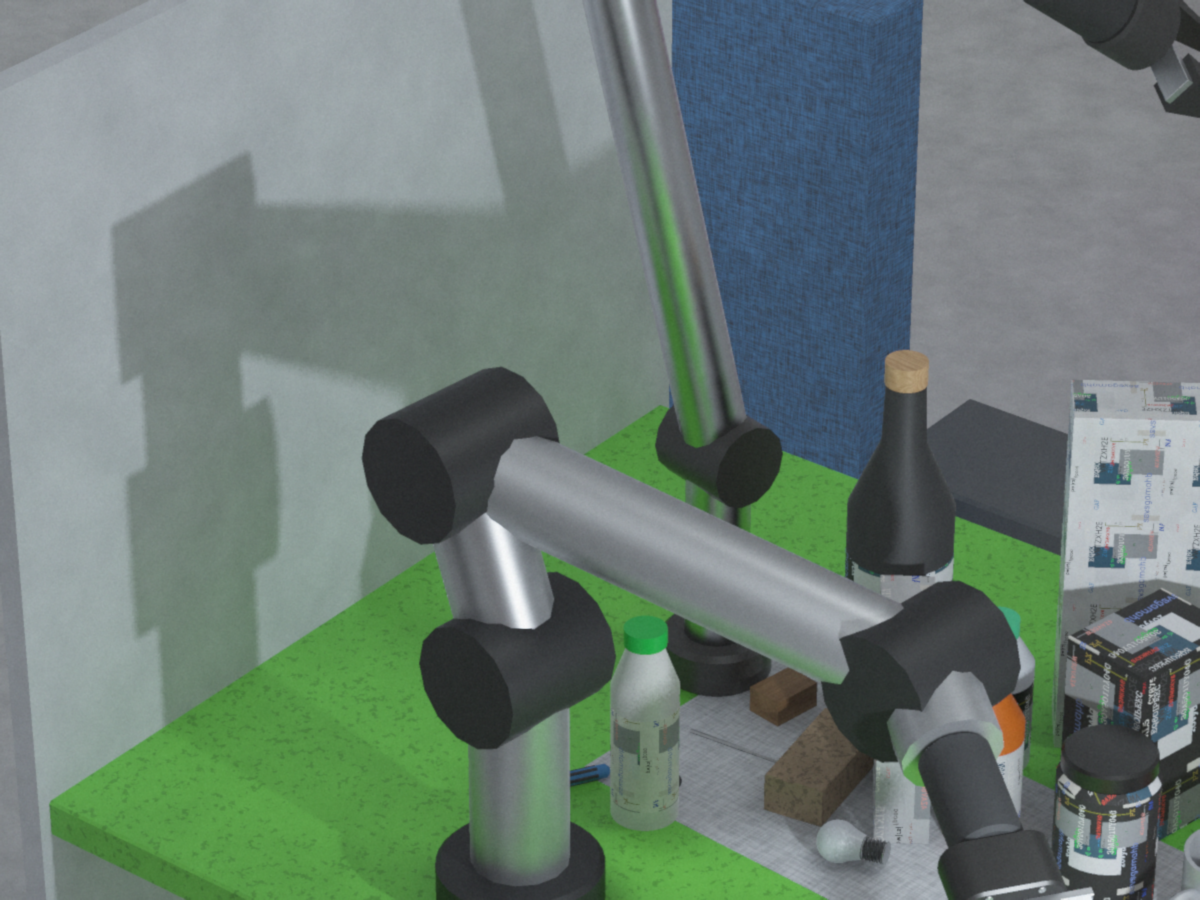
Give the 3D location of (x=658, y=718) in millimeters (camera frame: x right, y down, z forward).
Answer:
(40, 184, 2977)

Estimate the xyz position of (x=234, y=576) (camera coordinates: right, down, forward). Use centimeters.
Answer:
(-26.5, 9.2, 314.7)

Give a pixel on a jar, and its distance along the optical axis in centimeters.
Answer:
[1108,812], 287.3 centimeters

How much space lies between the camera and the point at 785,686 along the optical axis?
3142 millimetres

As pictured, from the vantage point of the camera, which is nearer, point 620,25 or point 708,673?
point 620,25

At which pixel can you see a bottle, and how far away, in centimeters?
[644, 729], 297.9 centimeters

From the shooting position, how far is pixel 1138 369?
527.9cm

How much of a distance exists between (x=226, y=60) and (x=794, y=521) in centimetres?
66.9

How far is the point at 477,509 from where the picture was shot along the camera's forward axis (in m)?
2.784

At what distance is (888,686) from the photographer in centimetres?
274.2

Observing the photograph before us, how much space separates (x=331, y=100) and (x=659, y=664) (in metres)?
0.465

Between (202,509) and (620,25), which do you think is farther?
(202,509)

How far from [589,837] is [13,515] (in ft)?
1.465

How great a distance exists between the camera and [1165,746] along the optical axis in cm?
296.9

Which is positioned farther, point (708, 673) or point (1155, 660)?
point (708, 673)

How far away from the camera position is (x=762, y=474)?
3.094 m

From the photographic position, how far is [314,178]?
121.11 inches

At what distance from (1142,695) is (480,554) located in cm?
46.9

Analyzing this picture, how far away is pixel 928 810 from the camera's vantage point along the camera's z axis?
2.993 metres
